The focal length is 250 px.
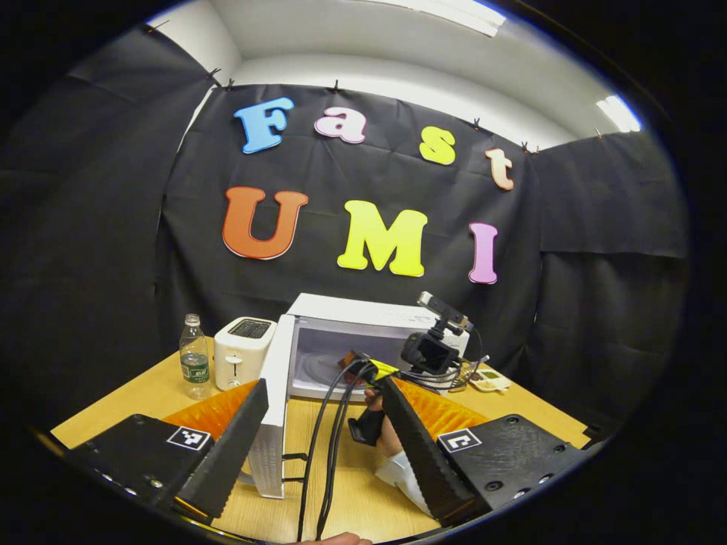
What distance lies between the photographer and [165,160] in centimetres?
54.7

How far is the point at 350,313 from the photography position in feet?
1.714

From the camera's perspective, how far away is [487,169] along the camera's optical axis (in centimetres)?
96.9

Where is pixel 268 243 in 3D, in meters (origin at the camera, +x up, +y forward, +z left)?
(0.117, 0.786, 0.327)

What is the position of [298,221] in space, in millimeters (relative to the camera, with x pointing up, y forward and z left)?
(209, 823, 227)

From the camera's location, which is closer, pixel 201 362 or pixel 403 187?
pixel 201 362

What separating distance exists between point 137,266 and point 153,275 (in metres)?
0.079

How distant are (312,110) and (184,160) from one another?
1.899 feet

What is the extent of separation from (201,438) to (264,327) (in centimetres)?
52.1

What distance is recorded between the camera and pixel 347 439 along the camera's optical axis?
348 millimetres

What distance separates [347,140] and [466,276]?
31.37 inches

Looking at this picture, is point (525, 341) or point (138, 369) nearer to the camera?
point (138, 369)

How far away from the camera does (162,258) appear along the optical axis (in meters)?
0.631

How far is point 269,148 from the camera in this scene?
30.59 inches

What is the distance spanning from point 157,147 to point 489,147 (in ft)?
4.819

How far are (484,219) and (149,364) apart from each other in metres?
1.545

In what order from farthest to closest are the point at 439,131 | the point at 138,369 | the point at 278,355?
the point at 439,131, the point at 138,369, the point at 278,355

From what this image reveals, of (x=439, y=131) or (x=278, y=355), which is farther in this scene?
(x=439, y=131)

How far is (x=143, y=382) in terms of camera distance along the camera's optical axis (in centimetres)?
31.3

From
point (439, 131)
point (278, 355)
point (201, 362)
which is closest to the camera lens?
point (278, 355)

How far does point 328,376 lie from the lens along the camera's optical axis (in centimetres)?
52.3

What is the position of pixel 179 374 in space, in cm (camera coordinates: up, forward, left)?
(-28.7, 41.3, 44.2)

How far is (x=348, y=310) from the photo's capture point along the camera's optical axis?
55.7 centimetres
